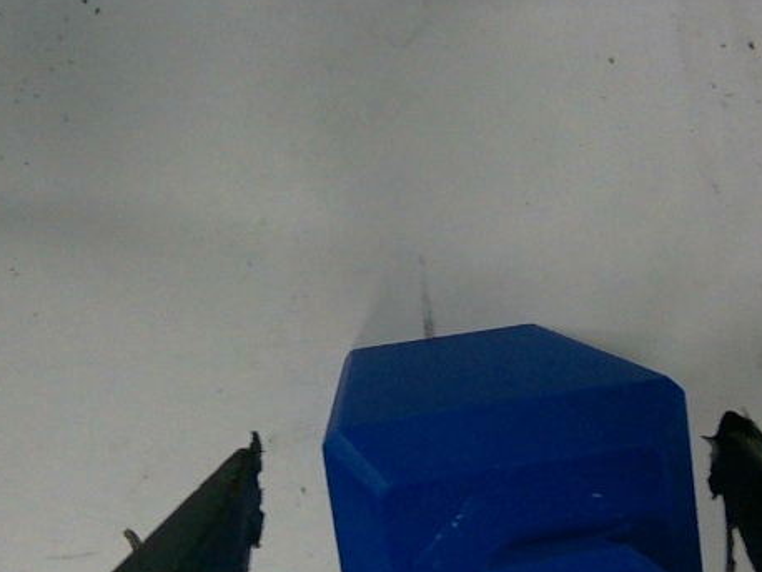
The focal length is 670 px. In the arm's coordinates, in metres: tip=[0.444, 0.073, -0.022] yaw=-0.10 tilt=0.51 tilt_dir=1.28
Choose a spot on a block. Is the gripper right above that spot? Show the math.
Block: pixel (514, 516)
Spot straight below the gripper: (458, 454)
Gap right in the picture: about 0.001 m
Gap up in the picture: about 0.001 m
Picture right, in the arm's axes = (cos(yaw), sin(yaw)) = (cos(-0.10), sin(-0.10)) = (0.995, -0.100)
Picture up, in the arm's axes = (-sin(yaw), cos(yaw)) = (0.100, 0.995)
Move = gap right * picture right + gap up * picture up = 0.001 * (0.995, -0.100) + 0.001 * (0.100, 0.995) = (0.001, 0.001) m
Goal = tip + move = (0.444, 0.073) + (0.001, 0.001) = (0.445, 0.074) m
Distance to move = sqrt(0.001^2 + 0.001^2) = 0.001 m
Lined up (within 0.02 m)? 0.001 < 0.02, so yes
